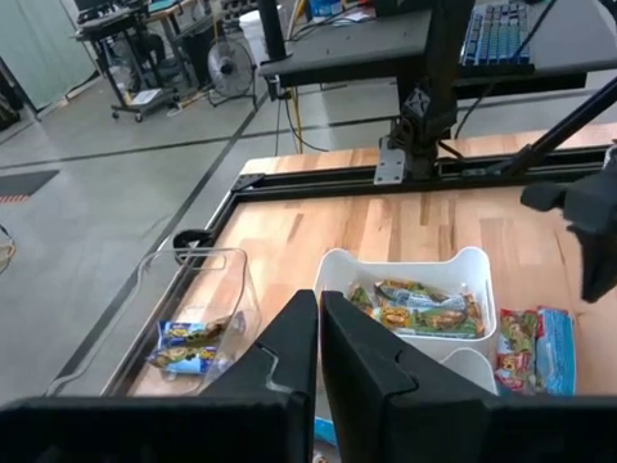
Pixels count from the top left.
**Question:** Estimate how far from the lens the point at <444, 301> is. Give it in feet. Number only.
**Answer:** 1.7

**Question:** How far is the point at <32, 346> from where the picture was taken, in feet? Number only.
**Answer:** 6.4

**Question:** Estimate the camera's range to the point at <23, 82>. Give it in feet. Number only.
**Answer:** 15.4

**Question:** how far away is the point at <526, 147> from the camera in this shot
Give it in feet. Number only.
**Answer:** 2.2

